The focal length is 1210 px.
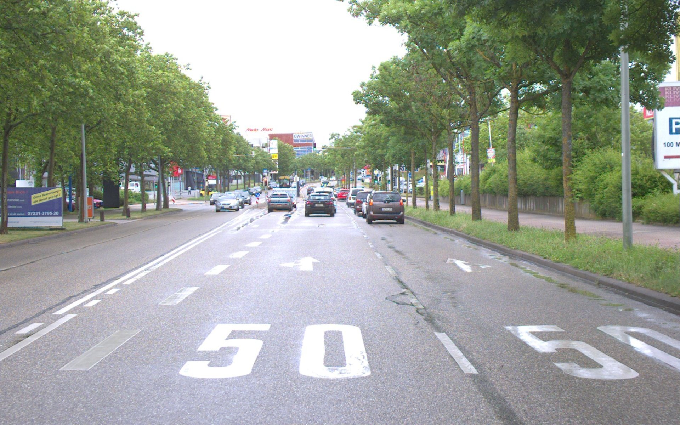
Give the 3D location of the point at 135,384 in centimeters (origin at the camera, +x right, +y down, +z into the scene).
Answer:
(-160, 138, 958)

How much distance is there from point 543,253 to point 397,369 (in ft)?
56.8

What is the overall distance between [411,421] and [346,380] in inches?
75.2

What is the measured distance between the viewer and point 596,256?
22649mm

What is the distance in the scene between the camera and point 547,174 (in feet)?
204

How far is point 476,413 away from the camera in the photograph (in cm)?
838

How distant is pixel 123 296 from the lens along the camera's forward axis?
17.4 metres

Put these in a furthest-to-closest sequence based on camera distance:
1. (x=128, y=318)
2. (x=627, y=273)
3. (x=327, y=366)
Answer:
(x=627, y=273) → (x=128, y=318) → (x=327, y=366)

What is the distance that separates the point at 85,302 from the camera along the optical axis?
1626 centimetres

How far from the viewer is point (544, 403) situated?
29.0ft

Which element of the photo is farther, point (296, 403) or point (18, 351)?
point (18, 351)

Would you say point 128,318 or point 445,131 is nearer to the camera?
point 128,318

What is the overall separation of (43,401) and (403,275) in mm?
13371

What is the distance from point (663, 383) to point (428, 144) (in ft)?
202

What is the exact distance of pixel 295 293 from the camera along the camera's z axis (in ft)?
58.5

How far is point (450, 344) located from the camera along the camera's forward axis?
39.6 feet

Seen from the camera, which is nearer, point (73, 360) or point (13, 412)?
point (13, 412)

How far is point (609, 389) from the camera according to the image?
31.1ft

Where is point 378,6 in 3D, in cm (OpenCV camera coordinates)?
(146, -727, 4393)

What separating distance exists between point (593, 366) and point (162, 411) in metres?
4.14

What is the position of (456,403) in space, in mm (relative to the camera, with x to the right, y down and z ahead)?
(849, 1387, 8689)

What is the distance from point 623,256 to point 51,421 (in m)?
15.1

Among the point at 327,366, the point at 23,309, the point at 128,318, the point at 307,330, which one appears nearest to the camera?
the point at 327,366
